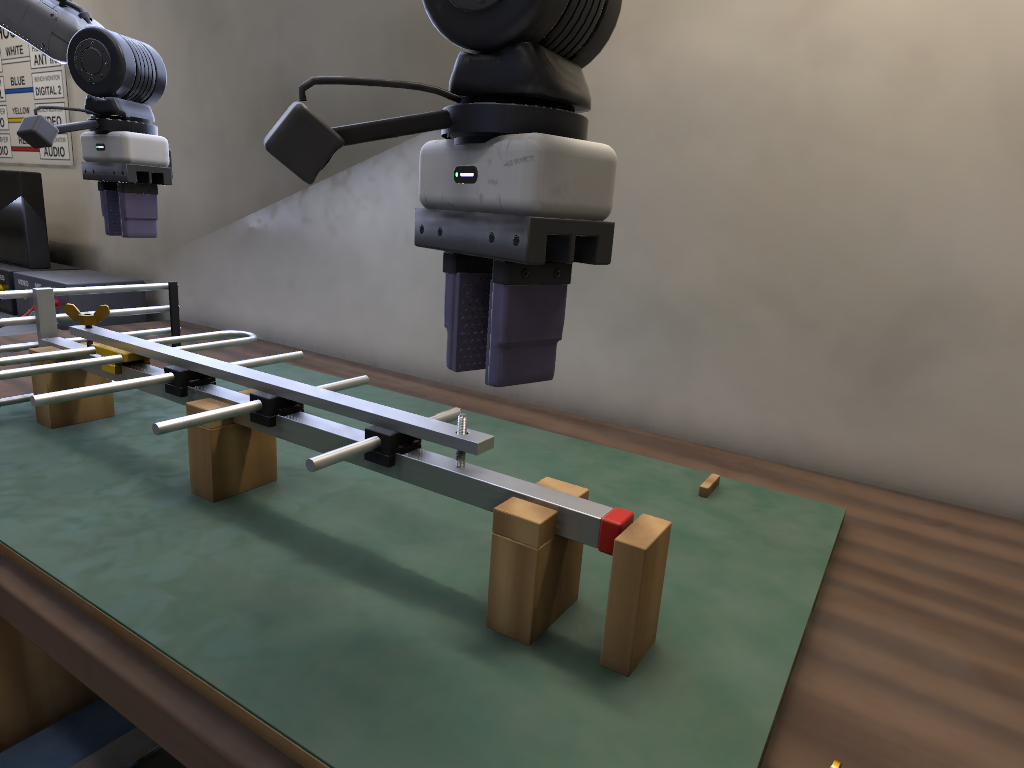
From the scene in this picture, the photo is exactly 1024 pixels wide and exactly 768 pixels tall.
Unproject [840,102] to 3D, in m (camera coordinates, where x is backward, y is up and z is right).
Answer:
(-0.638, 0.272, 0.318)

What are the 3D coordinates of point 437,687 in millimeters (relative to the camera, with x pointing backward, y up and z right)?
(-330, -152, -37)

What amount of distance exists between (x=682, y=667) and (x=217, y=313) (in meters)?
1.11

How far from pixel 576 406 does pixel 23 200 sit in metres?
1.20

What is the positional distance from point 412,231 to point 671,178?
384 millimetres

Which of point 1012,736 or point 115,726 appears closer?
point 1012,736

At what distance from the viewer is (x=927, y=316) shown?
0.63 metres

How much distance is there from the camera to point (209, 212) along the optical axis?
3.893 ft

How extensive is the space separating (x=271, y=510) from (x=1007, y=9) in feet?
2.42

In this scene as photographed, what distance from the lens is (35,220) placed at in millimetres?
1318

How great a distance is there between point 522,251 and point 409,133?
7.3cm

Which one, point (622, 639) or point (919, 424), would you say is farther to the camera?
point (919, 424)

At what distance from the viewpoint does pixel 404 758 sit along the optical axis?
0.29 m

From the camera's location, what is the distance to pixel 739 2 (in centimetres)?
67.0

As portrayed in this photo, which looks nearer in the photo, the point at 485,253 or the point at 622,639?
the point at 485,253

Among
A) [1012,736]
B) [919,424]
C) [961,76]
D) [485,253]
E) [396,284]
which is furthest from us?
[396,284]

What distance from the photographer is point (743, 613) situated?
16.26 inches

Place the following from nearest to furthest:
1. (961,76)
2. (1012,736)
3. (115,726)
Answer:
(1012,736) → (961,76) → (115,726)

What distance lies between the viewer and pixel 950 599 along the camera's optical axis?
470 mm

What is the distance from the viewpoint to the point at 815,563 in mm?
482

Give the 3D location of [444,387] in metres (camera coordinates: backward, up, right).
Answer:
(-0.935, -0.005, -0.096)

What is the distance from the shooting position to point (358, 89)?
95.4cm

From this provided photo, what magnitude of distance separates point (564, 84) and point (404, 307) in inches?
28.21
